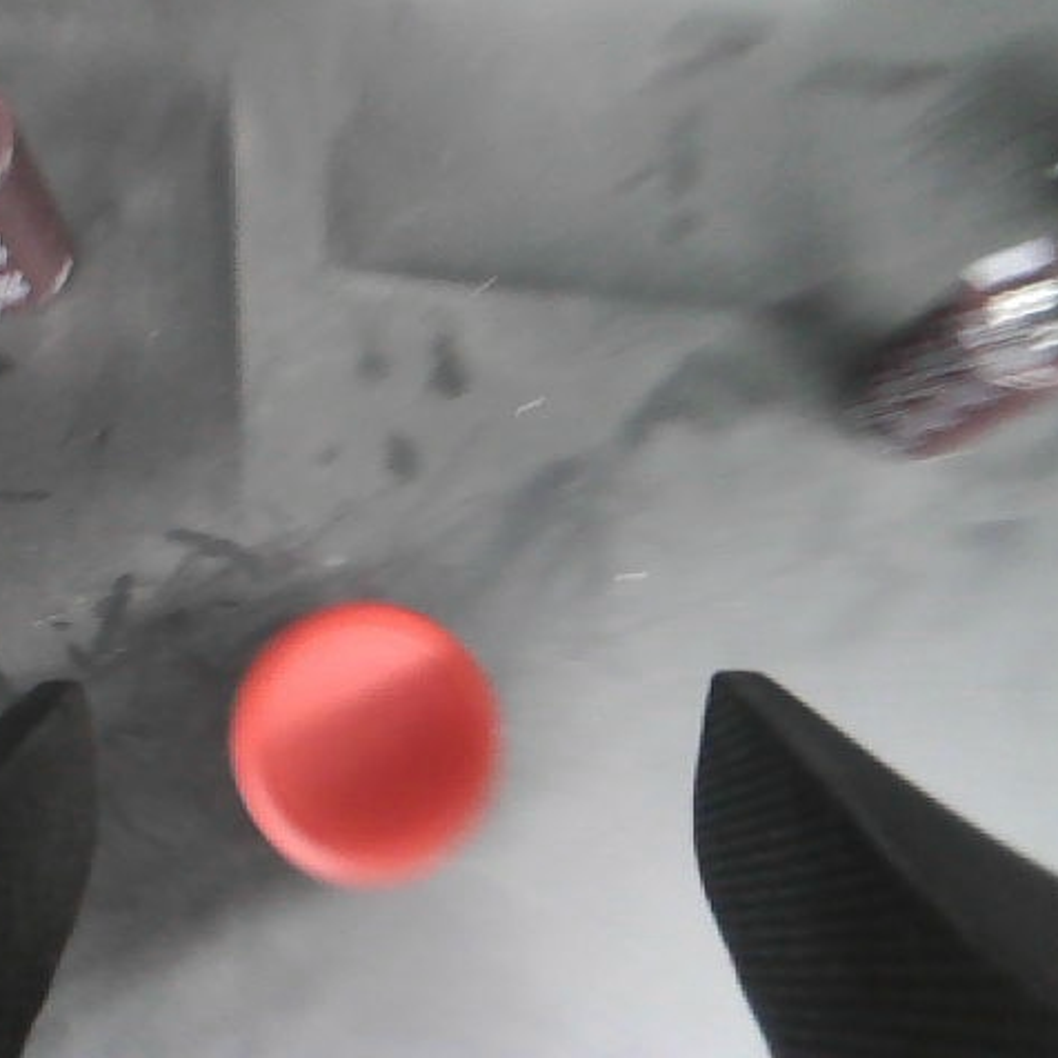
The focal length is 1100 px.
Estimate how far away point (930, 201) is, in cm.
27.9
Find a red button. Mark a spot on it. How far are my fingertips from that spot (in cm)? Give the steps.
Where the fingertips would meet: pixel (406, 750), depth ≈ 12.0 cm
Red button: pixel (367, 712), depth ≈ 16.0 cm
Forward = object depth − fingertip depth = 16.0 − 12.0 = 4.0 cm
Right of the fingertips ≈ -0.6 cm
Down from the fingertips ≈ 0.4 cm
Distance = √(forward² + right² + down²) = √(4.0² + (-0.6)² + 0.4²) = 4.1 cm
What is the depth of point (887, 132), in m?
0.285
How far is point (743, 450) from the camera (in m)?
0.256
